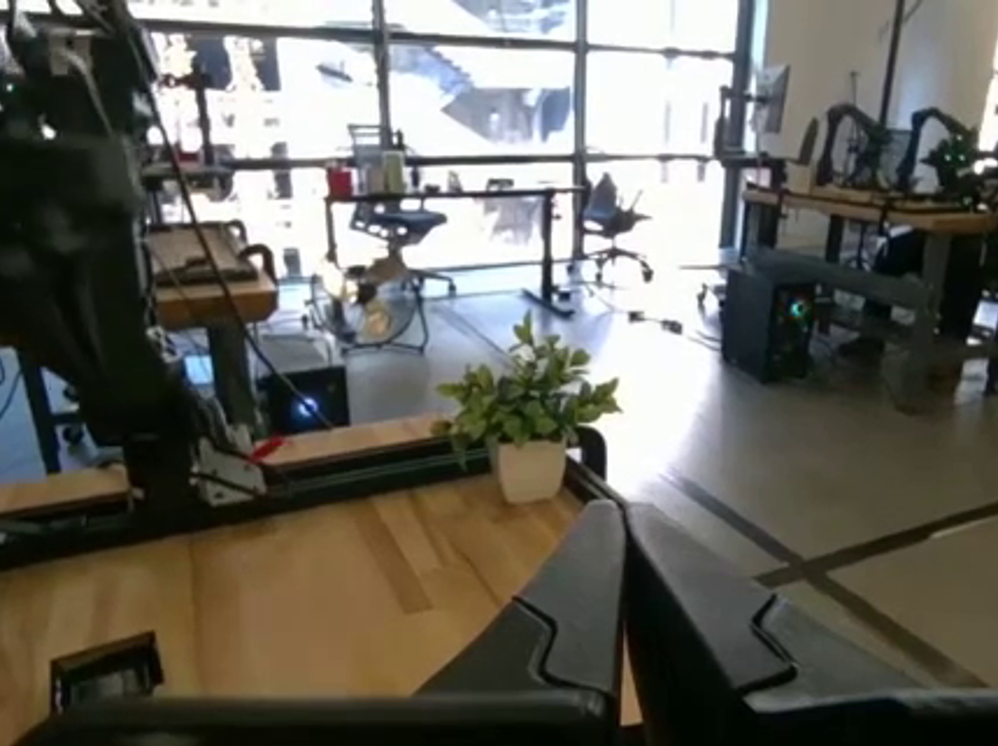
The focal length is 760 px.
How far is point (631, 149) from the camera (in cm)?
509.2
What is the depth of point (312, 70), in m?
4.292
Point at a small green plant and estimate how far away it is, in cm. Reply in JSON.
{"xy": [526, 405], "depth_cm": 68.8}
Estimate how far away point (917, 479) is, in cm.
273.5
